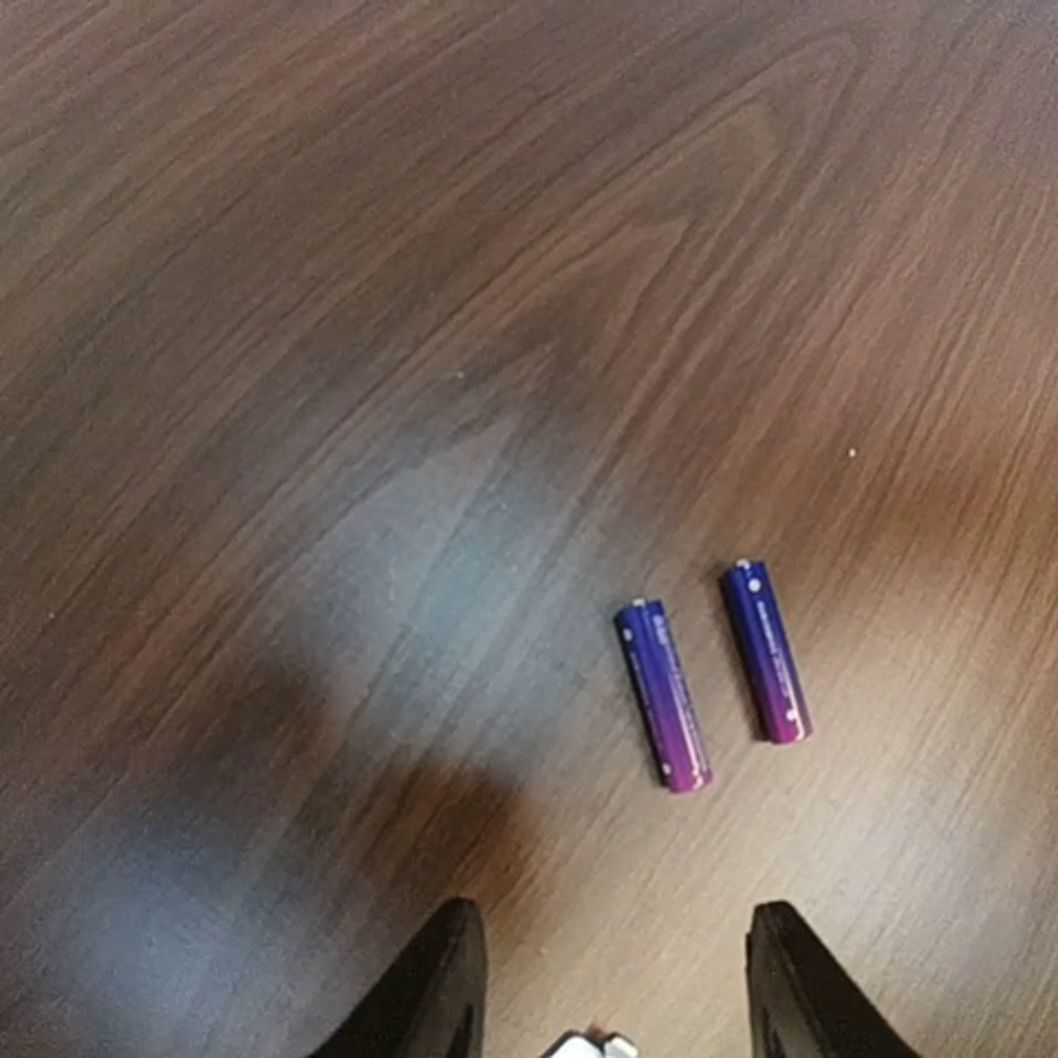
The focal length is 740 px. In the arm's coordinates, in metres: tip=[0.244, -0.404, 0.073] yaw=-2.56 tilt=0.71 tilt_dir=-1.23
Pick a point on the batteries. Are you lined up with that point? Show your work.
Batteries: at (662, 697)
Spot straight below the gripper: (559, 865)
Error right in the picture ≈ 0.020 m
Error up in the picture ≈ 0.038 m
Picture right, in the arm's axes = (cos(yaw), sin(yaw)) = (cos(-2.56), sin(-2.56)) = (-0.836, -0.549)
Picture up, in the arm's axes = (-sin(yaw), cos(yaw)) = (0.549, -0.836)
Move = error right × picture right + error up × picture up = 0.020 × (-0.836, -0.549) + 0.038 × (0.549, -0.836) = (0.004, -0.043) m
Target = tip + move = (0.244, -0.404) + (0.004, -0.043) = (0.248, -0.447) m
Distance to move = √(0.004² + (-0.043)²) = 0.043 m
Lined up (within 0.02 m)? 0.043 ≥ 0.02, so no
